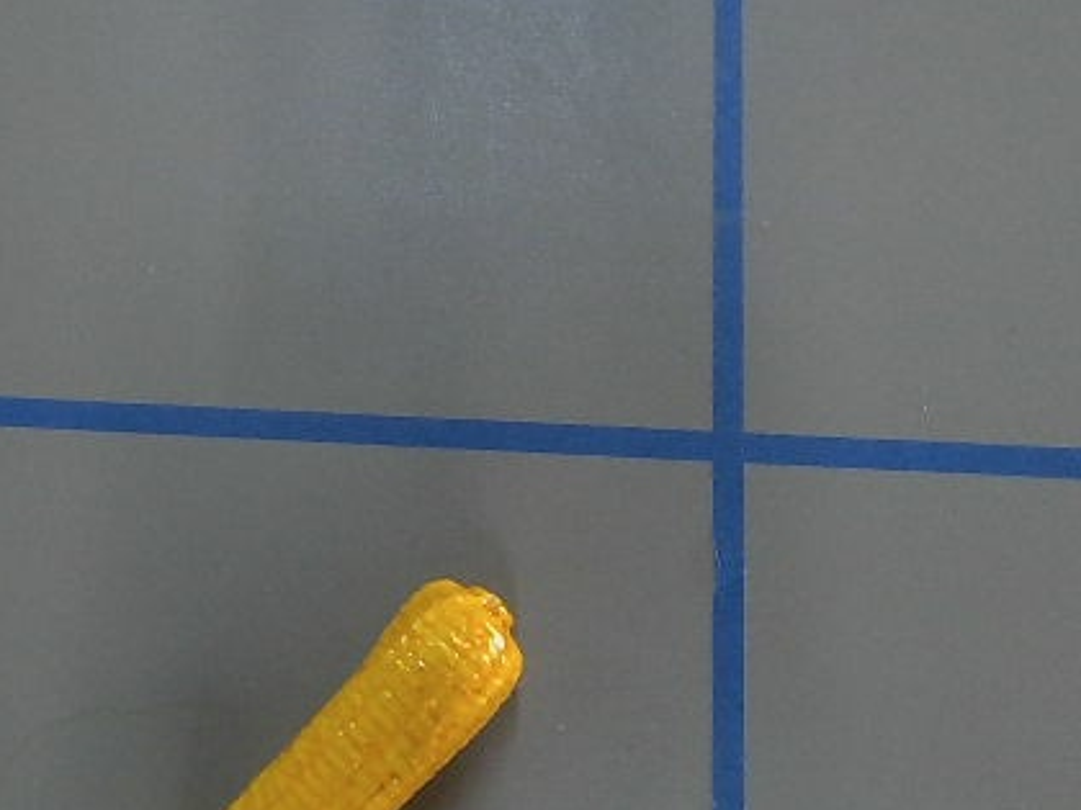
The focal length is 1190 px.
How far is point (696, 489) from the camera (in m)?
0.386
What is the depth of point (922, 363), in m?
0.393
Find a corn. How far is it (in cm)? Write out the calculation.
Pixel: (443, 662)
Edges: (309, 725), (400, 804)
Apparent span = √((400 - 309)² + (804 - 725)²) = 121 px
True span ≈ 3.4 cm
Depth = focal length · true span / apparent span = 1190 · 3.4 / 121 = 33.4 cm
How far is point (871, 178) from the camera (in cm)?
40.9
